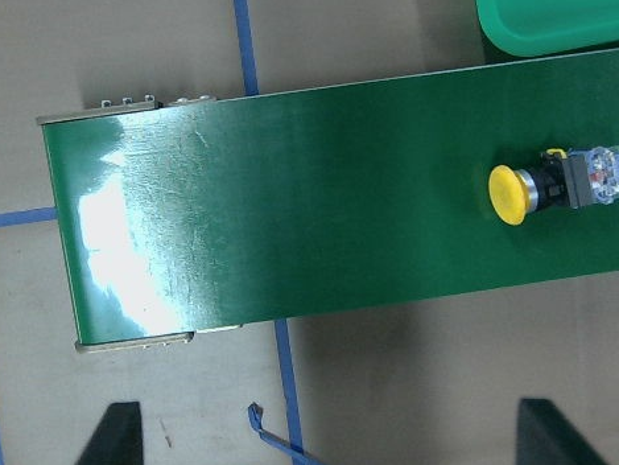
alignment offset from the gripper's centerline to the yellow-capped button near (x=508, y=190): 0.13 m right, then 0.03 m up
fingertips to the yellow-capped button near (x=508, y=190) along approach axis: 0.23 m
